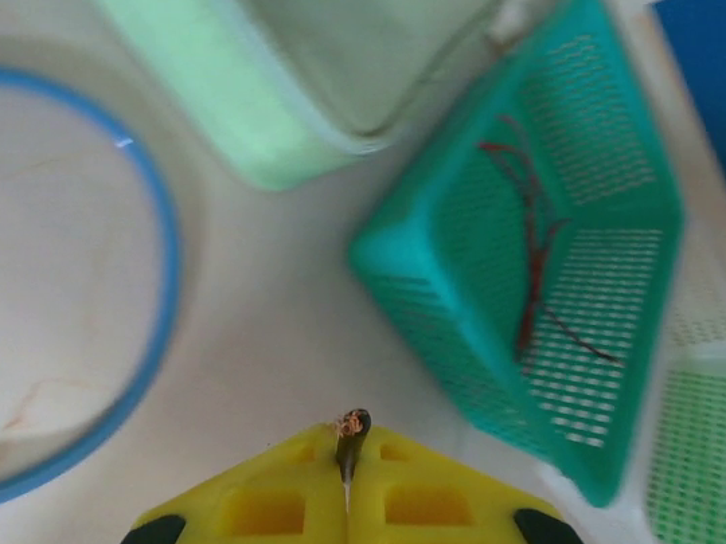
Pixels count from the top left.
The spot at pixel (469,386) has a depth from the camera of thirty-six centimetres.
The spot at pixel (572,329) sits forty-seven centimetres from the camera.
The estimated depth of the spot at pixel (172,46) from the camera is twenty-five centimetres.
The 3D distance between the spot at pixel (572,329) and the spot at pixel (469,386) comes to sixteen centimetres.
From the lens, the spot at pixel (100,349) is about twenty-five centimetres away.
The estimated distance from the spot at pixel (100,349) to the spot at pixel (352,255) is seventeen centimetres.
Of the spot at pixel (352,255) and the spot at pixel (625,24), the one with the larger depth is the spot at pixel (625,24).
The spot at pixel (34,30) appears at a camera distance of twenty-four centimetres.
